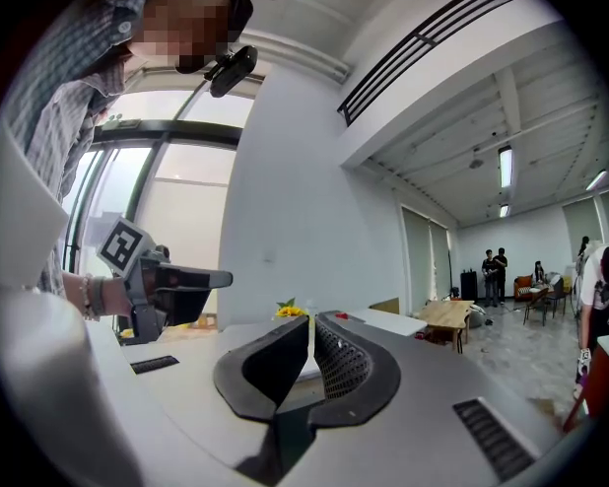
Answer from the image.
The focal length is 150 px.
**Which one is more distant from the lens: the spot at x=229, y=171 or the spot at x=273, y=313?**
spot at x=229, y=171

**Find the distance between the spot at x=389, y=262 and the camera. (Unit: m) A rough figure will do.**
1.8

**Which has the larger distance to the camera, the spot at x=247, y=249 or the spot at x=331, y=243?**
spot at x=331, y=243

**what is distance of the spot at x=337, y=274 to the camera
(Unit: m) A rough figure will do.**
1.4

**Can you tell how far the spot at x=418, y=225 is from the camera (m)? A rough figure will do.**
2.7

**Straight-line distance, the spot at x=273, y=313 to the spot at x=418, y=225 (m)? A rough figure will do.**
3.3

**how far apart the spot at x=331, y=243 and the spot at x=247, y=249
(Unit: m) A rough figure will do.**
0.8

